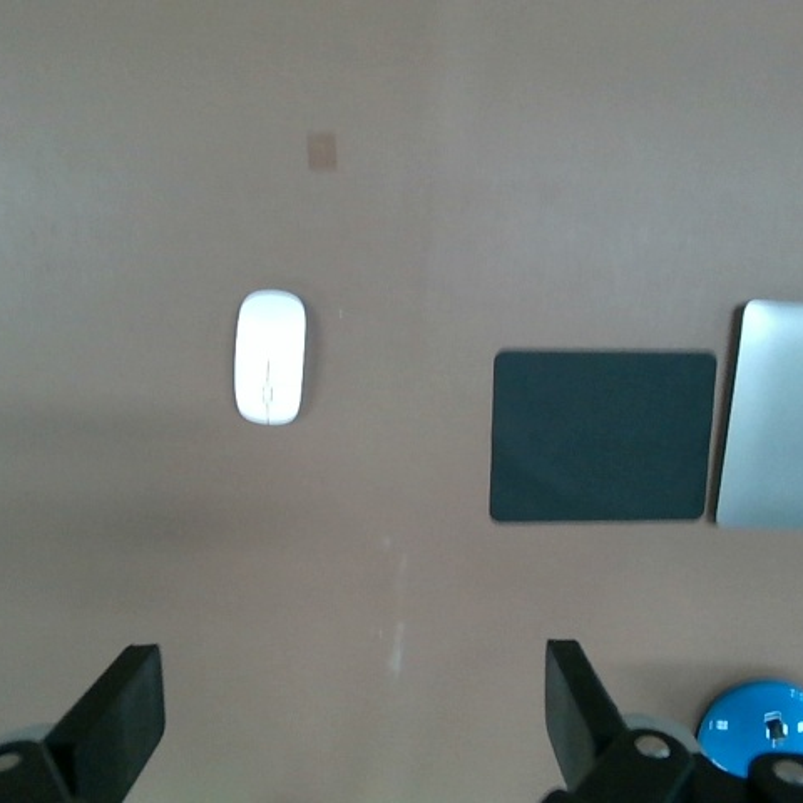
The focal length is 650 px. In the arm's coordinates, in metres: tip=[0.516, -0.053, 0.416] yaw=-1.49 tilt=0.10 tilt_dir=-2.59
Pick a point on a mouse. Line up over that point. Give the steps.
Mouse: at (271, 322)
Spot straight below the gripper: (366, 396)
Error right in the picture ~ -0.079 m
Error up in the picture ~ 0.068 m
Picture right, in the arm's axes = (cos(yaw), sin(yaw)) = (cos(-1.49), sin(-1.49)) = (0.081, -0.997)
Picture up, in the arm's axes = (-sin(yaw), cos(yaw)) = (0.997, 0.081)
Move = error right * picture right + error up * picture up = -0.079 * (0.081, -0.997) + 0.068 * (0.997, 0.081) = (0.061, 0.084) m
New position = tip + move = (0.516, -0.053) + (0.061, 0.084) = (0.577, 0.031) m
Distance to move = sqrt(0.061**2 + 0.084**2) = 0.104 m
Already lined up (within 0.02 m)? 0.104 >= 0.02, so no
